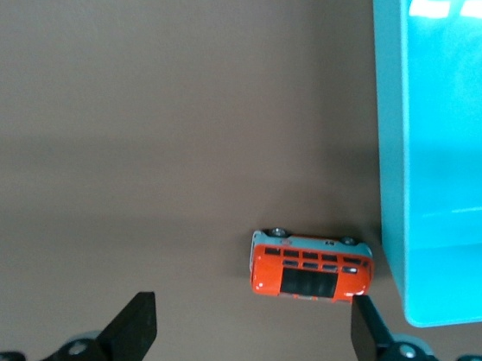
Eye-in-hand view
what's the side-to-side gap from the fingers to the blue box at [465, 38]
7.0 in right, roughly.

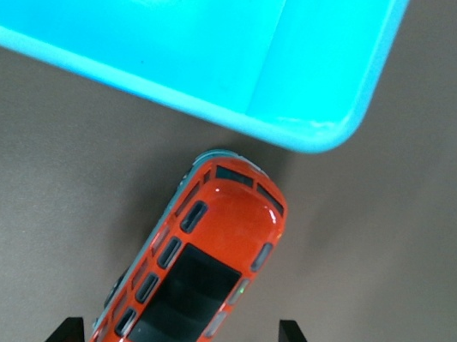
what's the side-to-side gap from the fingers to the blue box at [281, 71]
1.8 in right, roughly.

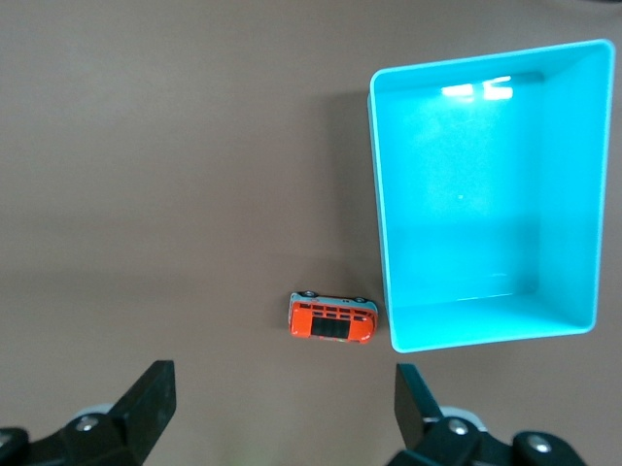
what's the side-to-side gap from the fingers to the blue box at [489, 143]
9.6 in right, roughly.

